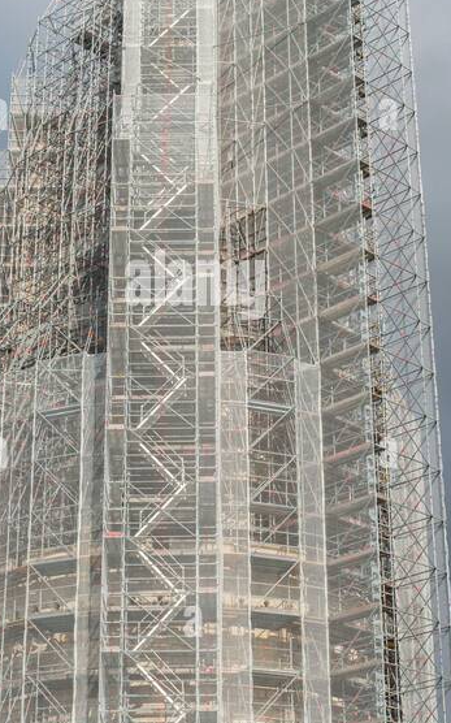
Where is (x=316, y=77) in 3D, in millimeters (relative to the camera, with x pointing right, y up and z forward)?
(2695, 8423, 46731)

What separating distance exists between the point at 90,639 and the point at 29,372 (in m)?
7.91

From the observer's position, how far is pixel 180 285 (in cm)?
4028

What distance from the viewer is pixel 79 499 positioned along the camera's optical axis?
39753mm

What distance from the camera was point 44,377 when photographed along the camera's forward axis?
4158 centimetres

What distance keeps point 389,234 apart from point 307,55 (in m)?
5.88

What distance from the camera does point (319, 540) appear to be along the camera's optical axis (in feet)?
131

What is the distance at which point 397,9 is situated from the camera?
4754 centimetres

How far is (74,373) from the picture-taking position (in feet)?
135

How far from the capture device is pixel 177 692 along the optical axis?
36438 millimetres

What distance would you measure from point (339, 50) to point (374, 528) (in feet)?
48.2

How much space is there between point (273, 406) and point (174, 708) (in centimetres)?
833

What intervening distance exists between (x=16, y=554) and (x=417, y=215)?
1484 centimetres

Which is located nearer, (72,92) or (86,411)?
(86,411)

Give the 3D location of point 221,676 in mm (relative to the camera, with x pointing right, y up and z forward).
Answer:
(-92, -7290, 36580)

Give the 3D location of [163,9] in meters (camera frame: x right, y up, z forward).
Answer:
(-1.78, 10.05, 44.94)

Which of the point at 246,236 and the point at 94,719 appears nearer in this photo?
the point at 94,719

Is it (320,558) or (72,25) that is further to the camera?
(72,25)

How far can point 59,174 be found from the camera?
47823mm

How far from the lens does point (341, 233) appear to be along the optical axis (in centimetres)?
4488

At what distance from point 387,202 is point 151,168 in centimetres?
738
